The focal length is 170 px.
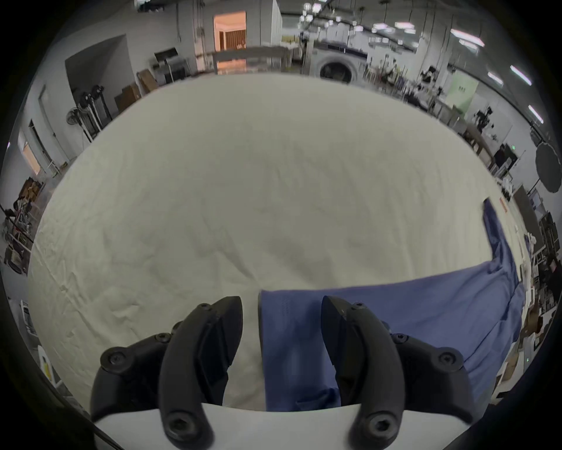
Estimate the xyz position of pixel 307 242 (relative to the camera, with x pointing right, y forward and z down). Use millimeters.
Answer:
(23, 142, 15)

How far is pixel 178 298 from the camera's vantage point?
10.8 centimetres

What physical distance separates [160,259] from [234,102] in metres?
0.37

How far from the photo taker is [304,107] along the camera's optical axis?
0.30 metres

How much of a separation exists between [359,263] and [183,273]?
0.501 ft

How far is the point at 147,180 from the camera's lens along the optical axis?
17.0 centimetres

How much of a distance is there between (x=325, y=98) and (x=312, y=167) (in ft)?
1.07

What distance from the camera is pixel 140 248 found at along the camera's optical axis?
0.12 meters

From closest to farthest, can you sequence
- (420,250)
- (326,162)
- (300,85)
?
(420,250) < (326,162) < (300,85)

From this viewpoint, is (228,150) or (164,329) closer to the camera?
(164,329)

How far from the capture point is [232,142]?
213mm

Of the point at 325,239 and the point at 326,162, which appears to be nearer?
the point at 325,239

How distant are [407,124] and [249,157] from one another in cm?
50.5

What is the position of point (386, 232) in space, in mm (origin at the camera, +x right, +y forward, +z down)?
(111, 153, 7)

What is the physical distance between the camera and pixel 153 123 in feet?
0.88

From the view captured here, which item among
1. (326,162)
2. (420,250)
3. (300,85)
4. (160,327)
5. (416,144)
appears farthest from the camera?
(300,85)

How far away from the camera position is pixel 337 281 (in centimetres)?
12.6

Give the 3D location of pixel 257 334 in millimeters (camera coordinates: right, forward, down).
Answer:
(-18, 104, 80)

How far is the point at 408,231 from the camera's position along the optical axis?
0.15 m

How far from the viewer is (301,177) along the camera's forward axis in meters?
0.18

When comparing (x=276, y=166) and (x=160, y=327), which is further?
(x=276, y=166)

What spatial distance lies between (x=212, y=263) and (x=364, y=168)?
21.6cm

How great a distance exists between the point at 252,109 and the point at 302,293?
341 mm
